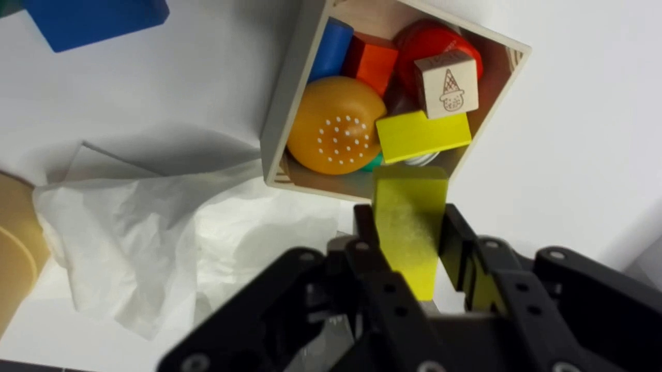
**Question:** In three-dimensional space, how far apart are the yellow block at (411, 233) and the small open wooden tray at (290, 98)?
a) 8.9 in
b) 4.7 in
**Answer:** b

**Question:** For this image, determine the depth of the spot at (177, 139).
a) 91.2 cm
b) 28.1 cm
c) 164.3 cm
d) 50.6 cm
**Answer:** b

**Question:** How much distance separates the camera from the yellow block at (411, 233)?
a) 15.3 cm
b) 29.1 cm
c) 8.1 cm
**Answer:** a

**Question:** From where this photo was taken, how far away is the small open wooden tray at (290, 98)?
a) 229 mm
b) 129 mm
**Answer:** a

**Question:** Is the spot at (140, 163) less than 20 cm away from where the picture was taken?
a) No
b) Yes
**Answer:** a

